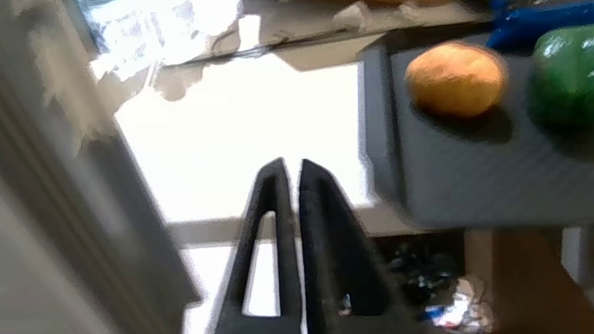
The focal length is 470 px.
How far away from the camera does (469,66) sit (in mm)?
462

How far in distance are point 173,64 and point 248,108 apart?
153 millimetres

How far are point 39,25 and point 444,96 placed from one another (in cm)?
35.9

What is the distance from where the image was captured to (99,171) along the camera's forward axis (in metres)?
0.292

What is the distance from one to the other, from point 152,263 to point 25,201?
0.378ft

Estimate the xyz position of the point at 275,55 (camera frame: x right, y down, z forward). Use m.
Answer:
(-0.028, -0.146, 0.630)

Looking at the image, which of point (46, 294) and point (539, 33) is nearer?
point (46, 294)

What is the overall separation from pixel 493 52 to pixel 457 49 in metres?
0.098

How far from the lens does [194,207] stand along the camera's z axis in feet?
1.546

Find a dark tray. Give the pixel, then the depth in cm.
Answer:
(515, 172), 42.1 cm

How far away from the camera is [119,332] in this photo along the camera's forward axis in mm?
347

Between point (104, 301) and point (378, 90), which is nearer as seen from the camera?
point (104, 301)

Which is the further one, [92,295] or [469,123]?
[469,123]

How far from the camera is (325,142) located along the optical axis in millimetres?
509

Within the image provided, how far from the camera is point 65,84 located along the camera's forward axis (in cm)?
26.0

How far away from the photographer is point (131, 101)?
0.604 m

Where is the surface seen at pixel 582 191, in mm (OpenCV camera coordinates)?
(226, 20, 398)

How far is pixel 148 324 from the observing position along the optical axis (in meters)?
0.351
